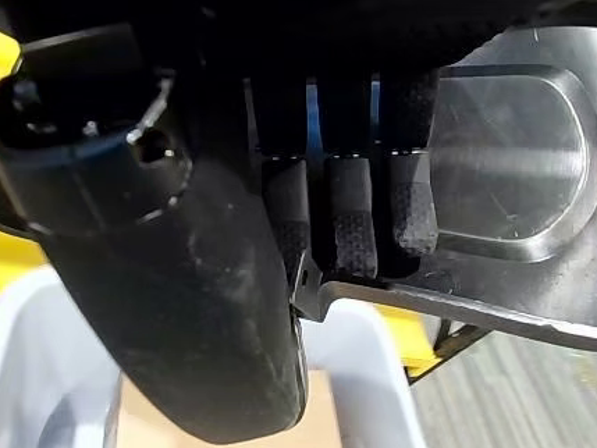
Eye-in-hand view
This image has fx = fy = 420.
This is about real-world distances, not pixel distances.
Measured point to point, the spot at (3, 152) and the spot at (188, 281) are three centimetres apart.
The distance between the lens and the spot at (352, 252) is nine centimetres.
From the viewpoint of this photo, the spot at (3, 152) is five centimetres away.
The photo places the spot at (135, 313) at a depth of six centimetres.
